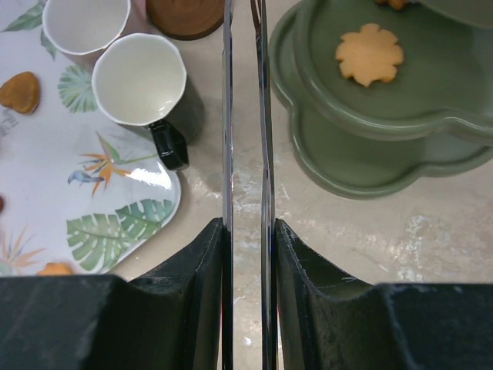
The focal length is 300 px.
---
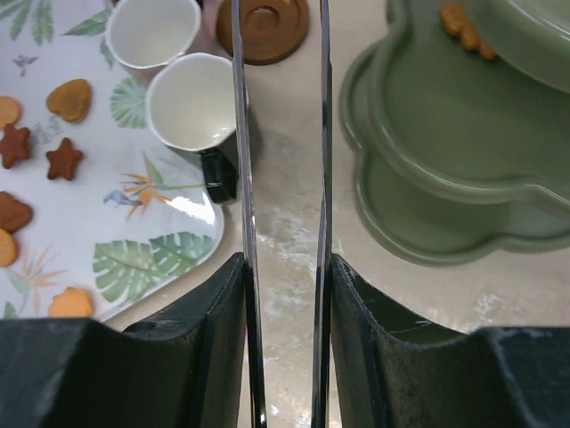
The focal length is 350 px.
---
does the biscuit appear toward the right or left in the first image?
Right.
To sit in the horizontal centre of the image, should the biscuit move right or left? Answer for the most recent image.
Right.
